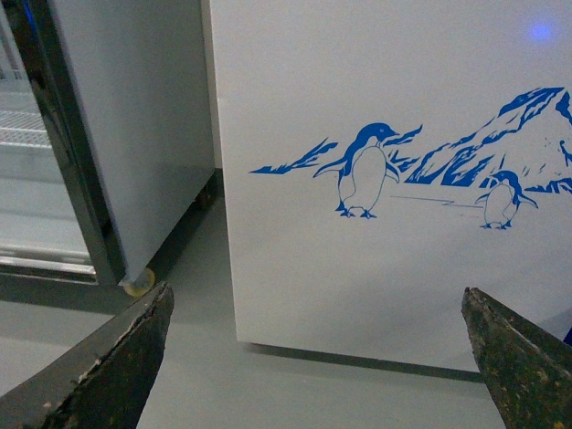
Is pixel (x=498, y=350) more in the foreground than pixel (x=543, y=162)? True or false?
true
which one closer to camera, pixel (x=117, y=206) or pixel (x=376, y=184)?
pixel (x=376, y=184)
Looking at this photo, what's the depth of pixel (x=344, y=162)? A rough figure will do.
about 413 millimetres
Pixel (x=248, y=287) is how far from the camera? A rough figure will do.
about 524 millimetres
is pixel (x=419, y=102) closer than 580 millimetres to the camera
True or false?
true
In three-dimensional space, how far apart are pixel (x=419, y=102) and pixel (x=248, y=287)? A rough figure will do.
about 328 millimetres
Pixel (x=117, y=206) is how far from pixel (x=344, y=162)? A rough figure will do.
about 381 millimetres
